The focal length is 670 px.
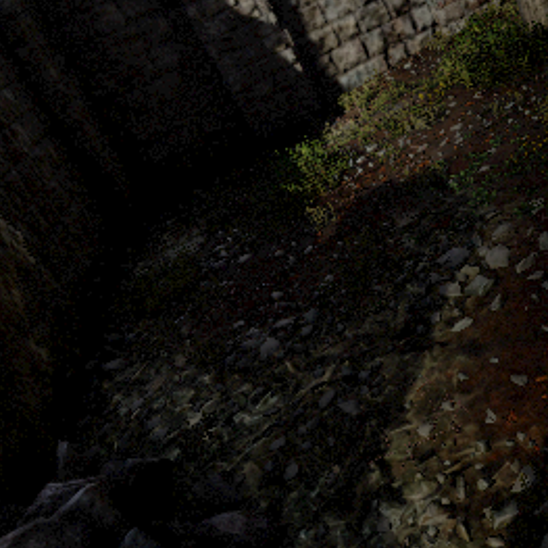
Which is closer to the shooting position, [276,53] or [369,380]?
[369,380]

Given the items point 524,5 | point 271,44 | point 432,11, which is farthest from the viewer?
point 432,11

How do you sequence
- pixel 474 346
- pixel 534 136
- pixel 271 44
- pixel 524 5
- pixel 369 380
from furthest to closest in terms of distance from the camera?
pixel 271 44
pixel 524 5
pixel 534 136
pixel 369 380
pixel 474 346

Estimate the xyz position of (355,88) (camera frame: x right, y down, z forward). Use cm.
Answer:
(147, -333, 1156)

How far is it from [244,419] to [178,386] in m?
1.06

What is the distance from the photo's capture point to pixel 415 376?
4818 mm

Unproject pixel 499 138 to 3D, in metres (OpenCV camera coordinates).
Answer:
(2.54, -1.51, 7.13)

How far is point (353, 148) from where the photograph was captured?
942 centimetres

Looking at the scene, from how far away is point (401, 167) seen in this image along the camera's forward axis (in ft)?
26.2

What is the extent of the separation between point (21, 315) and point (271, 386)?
8.61 ft

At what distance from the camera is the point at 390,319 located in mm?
5533

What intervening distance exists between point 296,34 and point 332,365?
7.85 m

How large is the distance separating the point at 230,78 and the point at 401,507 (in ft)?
28.1

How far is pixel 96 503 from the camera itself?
4.50m

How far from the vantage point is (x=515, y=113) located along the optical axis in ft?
24.8

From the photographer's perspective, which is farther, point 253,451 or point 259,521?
point 253,451

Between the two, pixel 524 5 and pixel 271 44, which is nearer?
pixel 524 5

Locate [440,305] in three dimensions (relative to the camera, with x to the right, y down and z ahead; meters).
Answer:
(1.34, 0.24, 5.31)

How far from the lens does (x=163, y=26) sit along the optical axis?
35.6ft

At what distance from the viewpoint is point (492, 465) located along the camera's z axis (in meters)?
3.88

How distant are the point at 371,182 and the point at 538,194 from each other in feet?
8.39

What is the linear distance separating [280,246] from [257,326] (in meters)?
1.54

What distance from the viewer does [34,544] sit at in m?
4.17
